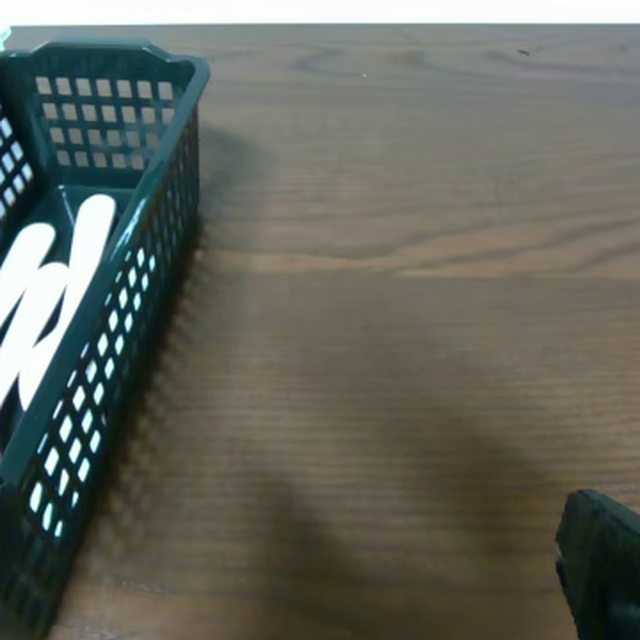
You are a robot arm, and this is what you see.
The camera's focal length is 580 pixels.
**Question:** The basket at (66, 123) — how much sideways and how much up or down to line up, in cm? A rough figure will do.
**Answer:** Correction is 13 cm left and 3 cm up.

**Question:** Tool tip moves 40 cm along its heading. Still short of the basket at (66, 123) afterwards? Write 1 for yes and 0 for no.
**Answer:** 0

